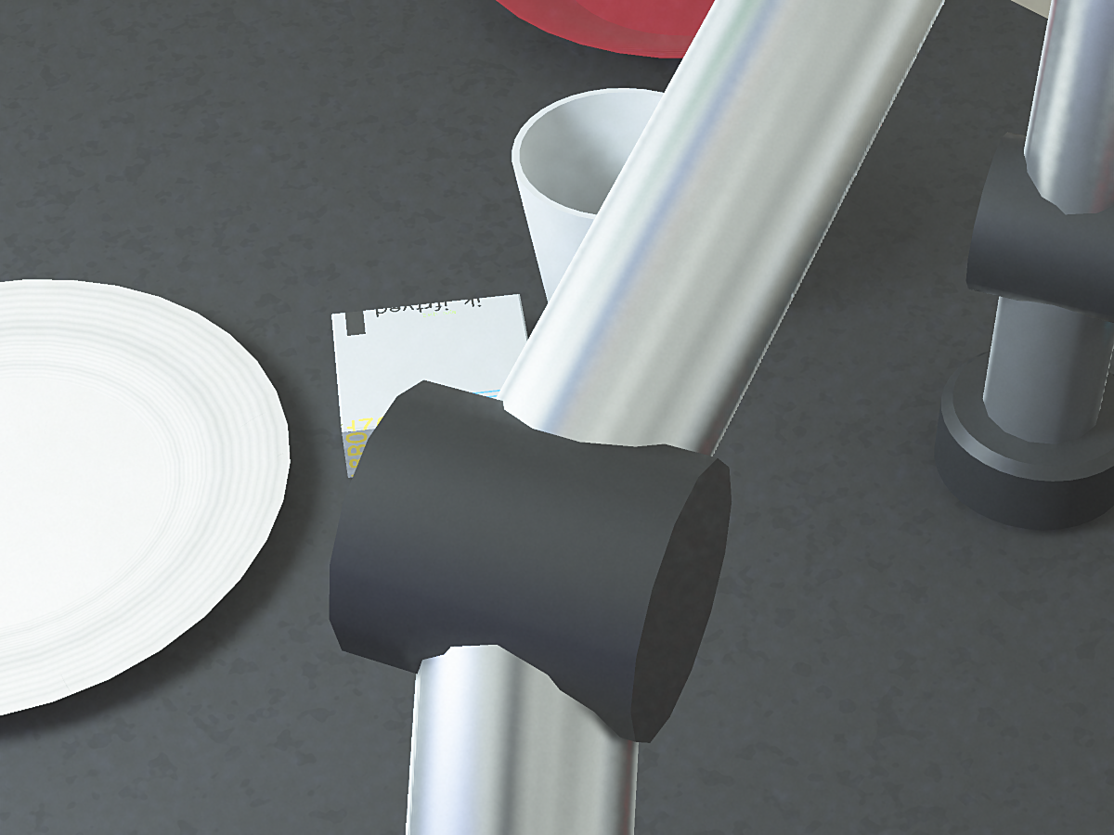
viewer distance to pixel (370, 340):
33.8 inches
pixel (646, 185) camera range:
16.8 inches
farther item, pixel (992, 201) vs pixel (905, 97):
Pixel (905, 97)
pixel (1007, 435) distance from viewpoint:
31.5 inches
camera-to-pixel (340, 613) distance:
16.0 inches
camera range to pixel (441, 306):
34.4 inches
